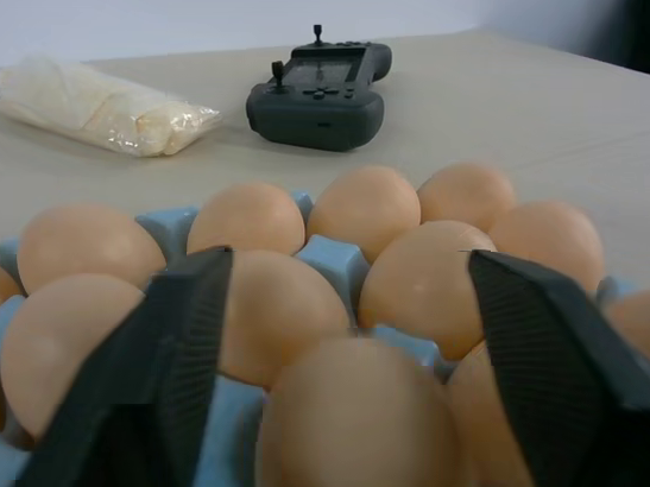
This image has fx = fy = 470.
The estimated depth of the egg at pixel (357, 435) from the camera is 8.6 centimeters.
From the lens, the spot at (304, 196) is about 18.9 centimeters away.
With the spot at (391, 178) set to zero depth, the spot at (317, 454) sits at -9.5 centimeters.
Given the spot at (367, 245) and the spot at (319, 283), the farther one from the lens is the spot at (367, 245).
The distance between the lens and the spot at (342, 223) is 17.1 centimeters.
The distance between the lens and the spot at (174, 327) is 6.7 centimeters.
